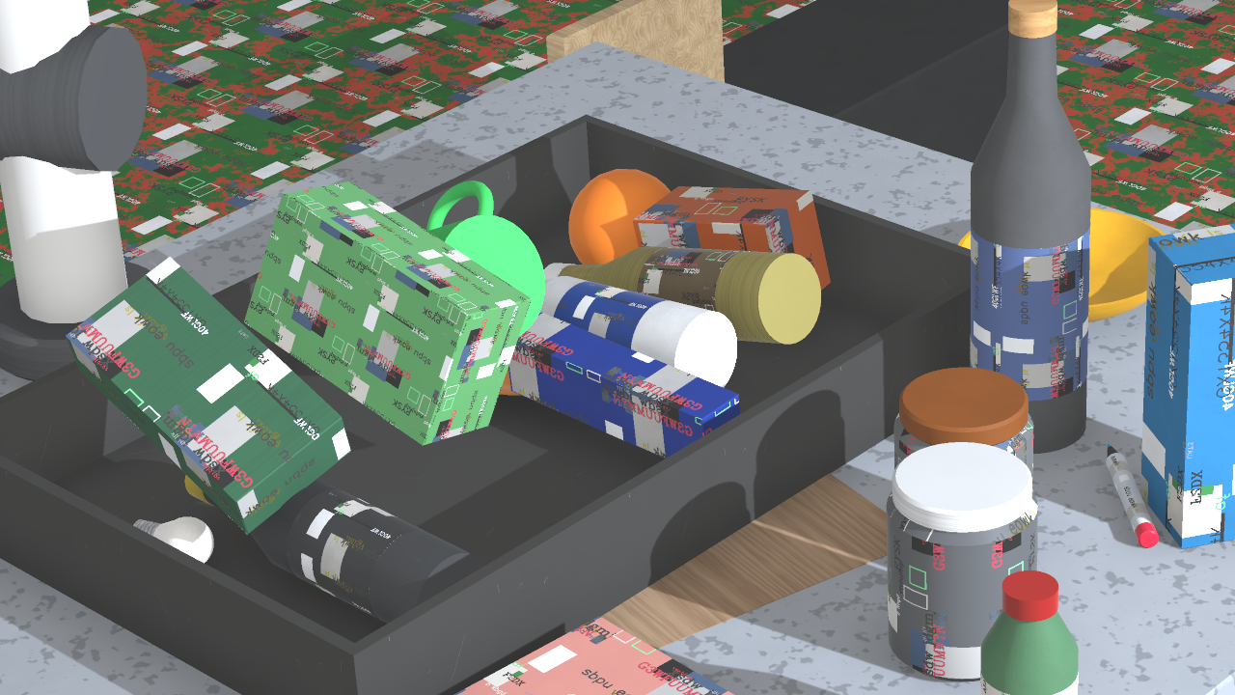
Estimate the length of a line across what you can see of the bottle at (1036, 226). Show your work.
True size ≈ 7.5 cm
Edge pixels: (971, 226), (1089, 226)
Size in the image = 1089 - 971 = 118 px
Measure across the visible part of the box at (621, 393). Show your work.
True size ≈ 5.6 cm
Edge pixels: (606, 431), (638, 352)
Size in the image = √((638 - 606)² + (431 - 352)²) = 85 px
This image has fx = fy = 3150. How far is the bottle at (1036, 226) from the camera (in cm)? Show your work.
Depth = focal length · true size / size in the image = 3150 · 7.5 / 118 = 200.2 cm
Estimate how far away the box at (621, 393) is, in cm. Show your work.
Depth = focal length · true size / size in the image = 3150 · 5.6 / 85 = 207.5 cm
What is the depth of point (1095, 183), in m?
4.376
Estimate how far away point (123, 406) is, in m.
1.970
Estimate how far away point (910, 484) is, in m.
1.802
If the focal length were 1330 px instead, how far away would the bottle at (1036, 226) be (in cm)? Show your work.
Depth = focal length · true size / size in the image = 1330 · 7.5 / 118 = 84.5 cm
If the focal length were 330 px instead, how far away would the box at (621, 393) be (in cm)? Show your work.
Depth = focal length · true size / size in the image = 330 · 5.6 / 85 = 21.7 cm
